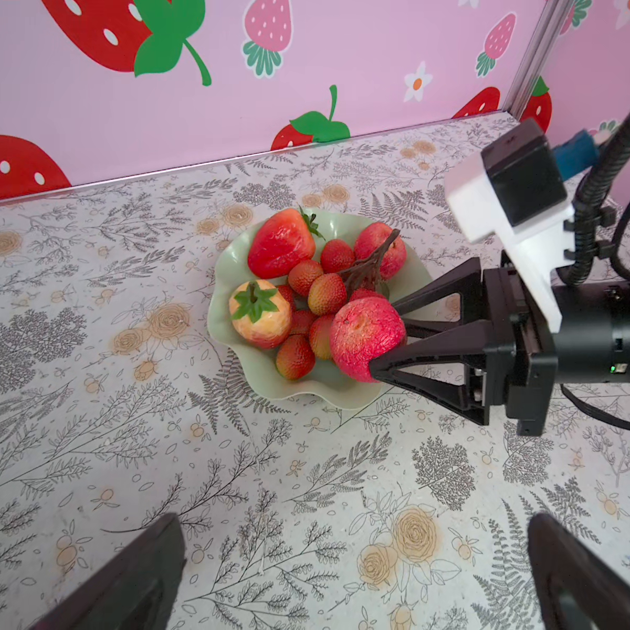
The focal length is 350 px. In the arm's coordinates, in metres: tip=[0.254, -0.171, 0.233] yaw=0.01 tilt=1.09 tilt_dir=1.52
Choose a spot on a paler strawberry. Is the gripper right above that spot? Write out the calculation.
Paler strawberry: at (259, 322)
Spot straight below the gripper: (323, 578)
Offset right in the picture: about -0.066 m
Offset up in the picture: about 0.169 m
Picture right, in the arm's axes = (cos(yaw), sin(yaw)) = (cos(0.01), sin(0.01)) = (1.000, 0.010)
Picture up, in the arm's axes = (-sin(yaw), cos(yaw)) = (-0.010, 1.000)
Move = offset right * picture right + offset up * picture up = -0.066 * (1.000, 0.010) + 0.169 * (-0.010, 1.000) = (-0.068, 0.168) m
New position = tip + move = (0.254, -0.171) + (-0.068, 0.168) = (0.186, -0.003) m
Distance to move = sqrt((-0.068)^2 + 0.168^2) = 0.181 m
Lined up (within 0.02 m)? 0.181 >= 0.02, so no
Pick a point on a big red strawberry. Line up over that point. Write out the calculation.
Big red strawberry: at (277, 243)
Spot straight below the gripper: (323, 578)
Offset right in the picture: about -0.061 m
Offset up in the picture: about 0.259 m
Picture right, in the arm's axes = (cos(yaw), sin(yaw)) = (cos(0.01), sin(0.01)) = (1.000, 0.010)
Picture up, in the arm's axes = (-sin(yaw), cos(yaw)) = (-0.010, 1.000)
Move = offset right * picture right + offset up * picture up = -0.061 * (1.000, 0.010) + 0.259 * (-0.010, 1.000) = (-0.064, 0.258) m
New position = tip + move = (0.254, -0.171) + (-0.064, 0.258) = (0.190, 0.087) m
Distance to move = sqrt((-0.064)^2 + 0.258^2) = 0.266 m
Lined up before the move (within 0.02 m)? 0.266 >= 0.02, so no
